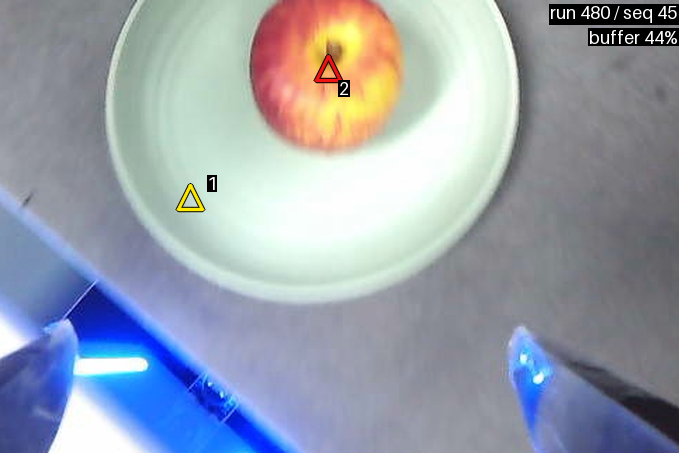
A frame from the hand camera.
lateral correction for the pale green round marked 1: left
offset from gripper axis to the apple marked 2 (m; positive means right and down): (+0.01, -0.04)
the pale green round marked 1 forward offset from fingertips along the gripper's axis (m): 0.20
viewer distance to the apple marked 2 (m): 0.26
